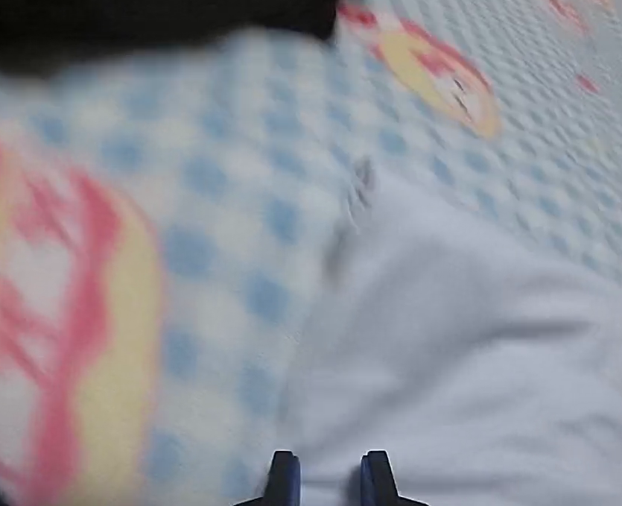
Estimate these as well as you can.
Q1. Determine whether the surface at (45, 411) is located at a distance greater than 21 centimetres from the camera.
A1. No.

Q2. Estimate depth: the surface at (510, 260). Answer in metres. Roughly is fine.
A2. 0.15 metres.

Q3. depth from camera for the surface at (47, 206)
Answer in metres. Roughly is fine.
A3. 0.12 metres.

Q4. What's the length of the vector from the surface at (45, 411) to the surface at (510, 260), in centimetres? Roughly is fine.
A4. 15 centimetres.

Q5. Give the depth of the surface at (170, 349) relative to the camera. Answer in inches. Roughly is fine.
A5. 5 inches.

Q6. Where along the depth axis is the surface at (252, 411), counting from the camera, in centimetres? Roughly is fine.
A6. 12 centimetres.

